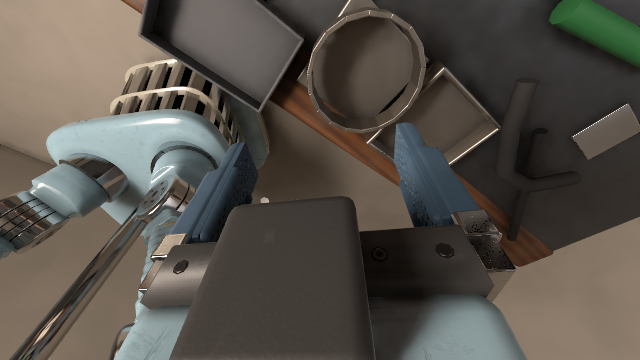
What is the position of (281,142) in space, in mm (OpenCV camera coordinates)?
(-193, -188, 1181)

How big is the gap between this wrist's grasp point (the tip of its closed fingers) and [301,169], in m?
1.137

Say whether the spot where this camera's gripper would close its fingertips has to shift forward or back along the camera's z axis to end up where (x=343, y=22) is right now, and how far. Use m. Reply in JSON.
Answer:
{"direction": "forward", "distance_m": 0.055}

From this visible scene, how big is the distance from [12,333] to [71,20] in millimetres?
1195

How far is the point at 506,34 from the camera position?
0.253 m

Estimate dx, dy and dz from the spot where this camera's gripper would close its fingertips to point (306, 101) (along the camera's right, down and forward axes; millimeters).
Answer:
(-18, -81, 144)

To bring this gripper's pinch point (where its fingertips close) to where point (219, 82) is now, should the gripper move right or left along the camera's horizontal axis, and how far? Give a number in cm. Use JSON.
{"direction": "left", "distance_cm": 11.7}

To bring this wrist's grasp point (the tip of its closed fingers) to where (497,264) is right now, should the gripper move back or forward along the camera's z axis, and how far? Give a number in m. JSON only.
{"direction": "back", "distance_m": 0.087}

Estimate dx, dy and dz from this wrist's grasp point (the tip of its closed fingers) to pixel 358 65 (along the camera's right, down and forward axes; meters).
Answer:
(0.043, -0.112, 0.112)

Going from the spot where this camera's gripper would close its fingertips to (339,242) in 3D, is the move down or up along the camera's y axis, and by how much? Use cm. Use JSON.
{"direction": "down", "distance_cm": 3.1}

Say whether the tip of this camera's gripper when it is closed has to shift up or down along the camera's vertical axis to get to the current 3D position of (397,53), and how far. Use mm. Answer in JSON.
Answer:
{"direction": "up", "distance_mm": 121}

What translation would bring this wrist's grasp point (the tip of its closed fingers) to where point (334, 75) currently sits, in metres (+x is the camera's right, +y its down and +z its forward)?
(0.016, -0.104, 0.120)

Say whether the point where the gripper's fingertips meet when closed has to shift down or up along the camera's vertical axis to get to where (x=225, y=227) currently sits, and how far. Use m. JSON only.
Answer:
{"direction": "down", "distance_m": 0.030}

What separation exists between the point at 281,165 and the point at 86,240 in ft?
3.442

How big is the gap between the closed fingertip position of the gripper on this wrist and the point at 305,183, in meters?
1.200

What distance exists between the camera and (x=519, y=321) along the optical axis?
1106 millimetres

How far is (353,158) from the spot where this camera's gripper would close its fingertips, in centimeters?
109.4

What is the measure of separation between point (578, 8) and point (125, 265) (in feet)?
5.626

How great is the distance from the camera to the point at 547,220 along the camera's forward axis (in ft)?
1.449

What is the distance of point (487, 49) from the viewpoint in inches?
10.32
